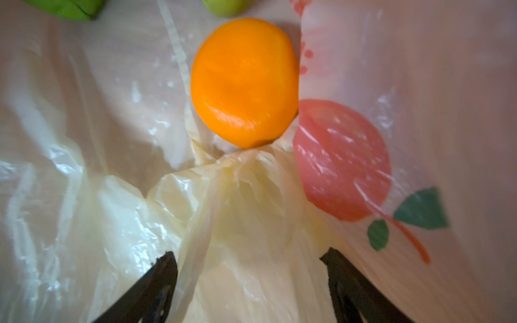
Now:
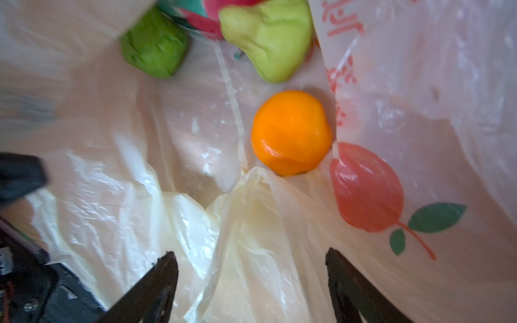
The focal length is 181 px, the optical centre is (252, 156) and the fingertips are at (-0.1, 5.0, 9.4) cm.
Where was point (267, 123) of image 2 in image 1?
[210, 72]
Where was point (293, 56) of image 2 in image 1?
out of view
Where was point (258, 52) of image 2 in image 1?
out of view
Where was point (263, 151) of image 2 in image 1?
[208, 114]
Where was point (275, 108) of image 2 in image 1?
[220, 47]
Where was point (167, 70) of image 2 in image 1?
[81, 10]
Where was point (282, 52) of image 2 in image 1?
out of view
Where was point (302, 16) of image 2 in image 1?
out of view
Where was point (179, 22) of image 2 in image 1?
out of view
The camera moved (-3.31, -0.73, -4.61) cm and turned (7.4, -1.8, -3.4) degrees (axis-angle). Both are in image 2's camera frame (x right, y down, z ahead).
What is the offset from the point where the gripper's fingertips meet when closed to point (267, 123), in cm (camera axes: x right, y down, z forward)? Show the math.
Same point in image 1: (210, 72)
Lens distortion: small
Corrected for the turn = (210, 72) rotated by (-7.4, 1.8, 3.4) degrees = (222, 97)
Shift in x = 222 - 267 = -45 px
Pixels from centre = 222 - 252 = -30 px
Depth = (focal length * move right - pixels from centre * move ahead) / shift = (181 * (-3.31) - (-30) * (-4.61)) / (-45) = (-599.11 - 138.3) / (-45) = -737.41 / (-45) = 16.4 cm
Right of the camera ~ 1.4 cm
Down from the camera ~ -2.7 cm
From the fingertips = (right, down, depth) - fingertips = (1.4, -2.7, 16.4) - (-0.1, 5.0, 9.4) = (1.5, -7.7, 7.0) cm
If I closed now, would that point be between the fingertips? no
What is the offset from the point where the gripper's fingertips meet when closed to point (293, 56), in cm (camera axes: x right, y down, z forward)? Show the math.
Same point in image 1: out of view, so can't triangulate
Depth ~ 16.6 cm
Right of the camera ~ 3.7 cm
Down from the camera ~ -8.6 cm
From the fingertips = (right, down, depth) - fingertips = (3.7, -8.6, 16.6) - (-0.1, 5.0, 9.4) = (3.8, -13.6, 7.2) cm
If I closed now, would that point be between the fingertips? no
